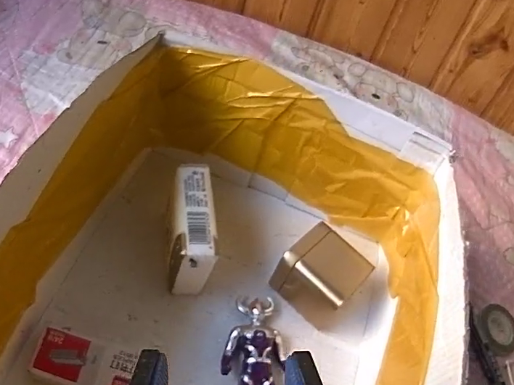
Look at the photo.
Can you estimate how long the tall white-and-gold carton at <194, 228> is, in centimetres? It measures roughly 8.9 centimetres.
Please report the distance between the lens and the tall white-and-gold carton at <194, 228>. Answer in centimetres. It's about 27.6 centimetres away.
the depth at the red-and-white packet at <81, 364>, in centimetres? Around 25.3 centimetres.
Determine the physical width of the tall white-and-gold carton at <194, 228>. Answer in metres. 0.028 metres, roughly.
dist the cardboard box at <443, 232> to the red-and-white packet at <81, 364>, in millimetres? Straight line: 233 millimetres.
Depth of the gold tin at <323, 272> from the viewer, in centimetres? Somewhere near 28.6 centimetres.
